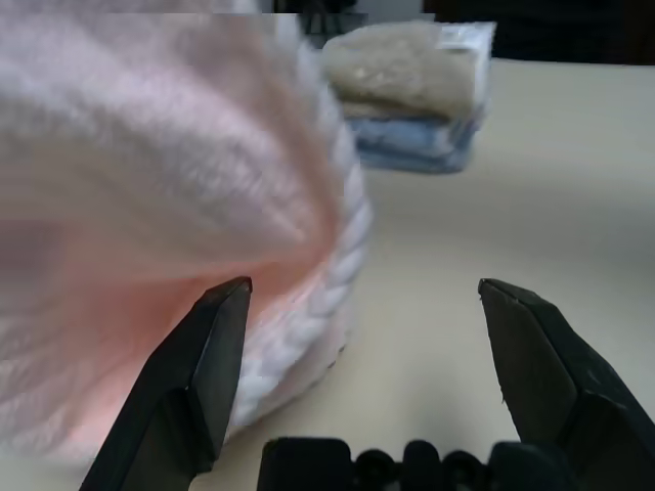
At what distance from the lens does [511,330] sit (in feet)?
0.334

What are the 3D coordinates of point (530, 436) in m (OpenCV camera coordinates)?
(0.044, 0.040, 0.088)

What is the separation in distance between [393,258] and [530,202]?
0.123 m

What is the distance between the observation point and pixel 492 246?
10.42 inches

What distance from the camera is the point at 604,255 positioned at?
9.79 inches

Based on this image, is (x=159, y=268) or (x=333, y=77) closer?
(x=159, y=268)

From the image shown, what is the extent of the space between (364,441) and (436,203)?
0.195 m

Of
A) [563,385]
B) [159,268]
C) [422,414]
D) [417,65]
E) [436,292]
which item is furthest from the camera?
[417,65]

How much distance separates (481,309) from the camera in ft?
0.731

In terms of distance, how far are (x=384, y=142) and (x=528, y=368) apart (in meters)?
0.260

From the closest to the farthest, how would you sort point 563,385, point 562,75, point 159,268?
point 563,385 < point 159,268 < point 562,75

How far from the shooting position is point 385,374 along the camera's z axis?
195 mm

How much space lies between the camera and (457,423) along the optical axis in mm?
173

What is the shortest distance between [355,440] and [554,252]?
176 mm

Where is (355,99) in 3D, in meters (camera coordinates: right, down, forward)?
(0.022, -0.120, 0.317)

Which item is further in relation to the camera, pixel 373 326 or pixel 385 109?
pixel 385 109

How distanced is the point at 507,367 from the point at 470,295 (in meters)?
0.135

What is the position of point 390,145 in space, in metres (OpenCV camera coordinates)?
(0.051, -0.085, 0.324)

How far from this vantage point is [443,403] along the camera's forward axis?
18.1 cm

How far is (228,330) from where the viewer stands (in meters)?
0.094

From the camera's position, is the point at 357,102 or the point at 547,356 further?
the point at 357,102

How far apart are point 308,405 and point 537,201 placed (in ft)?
0.756

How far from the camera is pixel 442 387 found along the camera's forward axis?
0.615 ft
